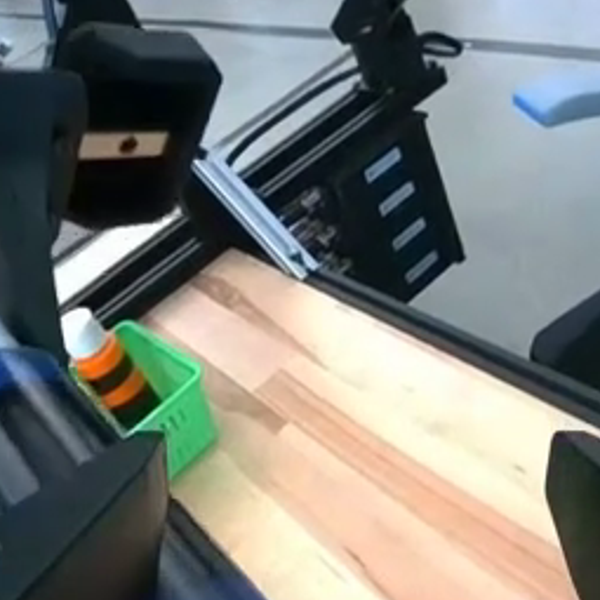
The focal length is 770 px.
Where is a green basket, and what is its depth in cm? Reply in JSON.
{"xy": [182, 417], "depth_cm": 46.3}
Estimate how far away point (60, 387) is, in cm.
13.0
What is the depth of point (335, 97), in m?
0.78
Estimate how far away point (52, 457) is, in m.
0.12
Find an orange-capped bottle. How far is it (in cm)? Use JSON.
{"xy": [109, 370], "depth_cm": 49.6}
